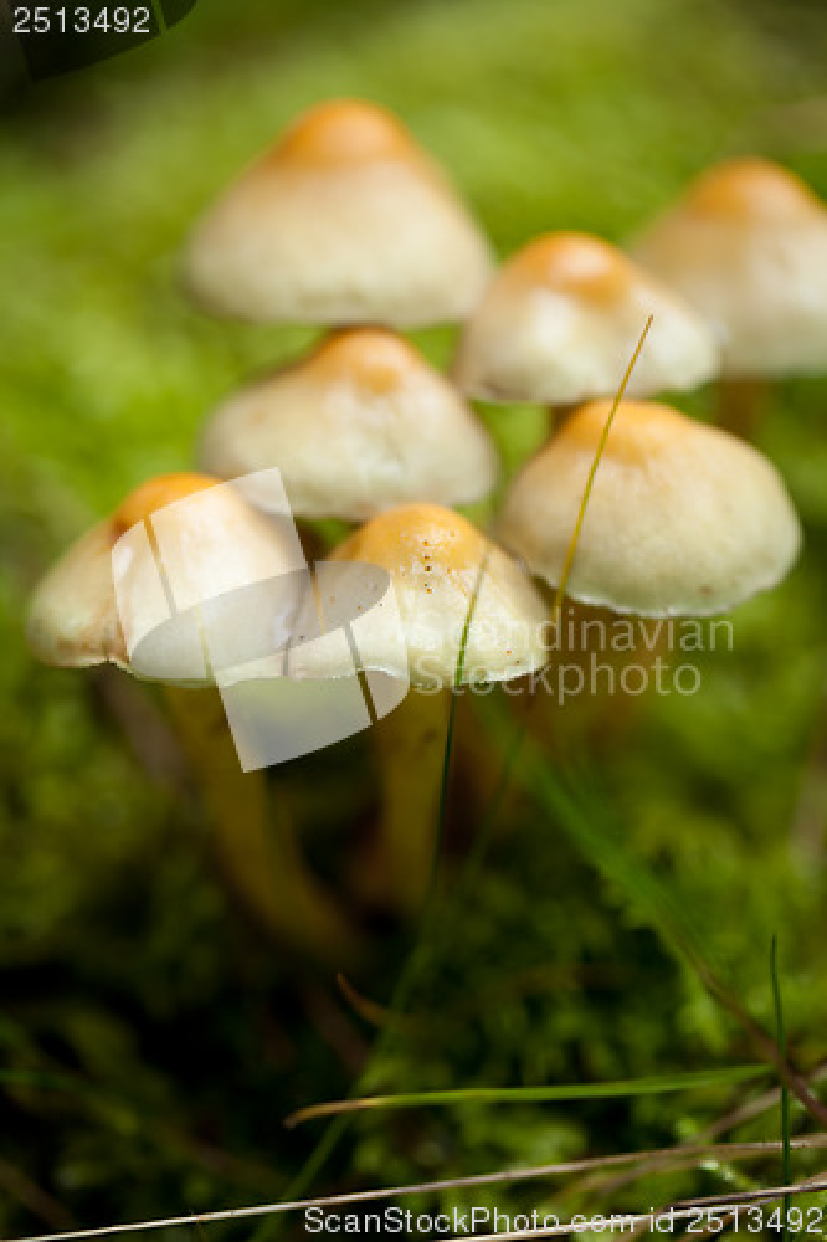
- What's the range from the camera to the domed mushroom cap near 341,229 (centimeters)?
- ~19.1 cm
- From the camera's point of view, is pixel 140,1007 more than 13 cm away? True or false?
- true
- Is it the mushroom near 197,647 or pixel 199,930 that's closer to the camera?
- the mushroom near 197,647
- Please verify whether the lens is less than 7 cm from the grass blade near 535,1091. True or false?
- false
- The mushroom cluster near 433,443 closer than 8 cm to the lens? True or false?
- false
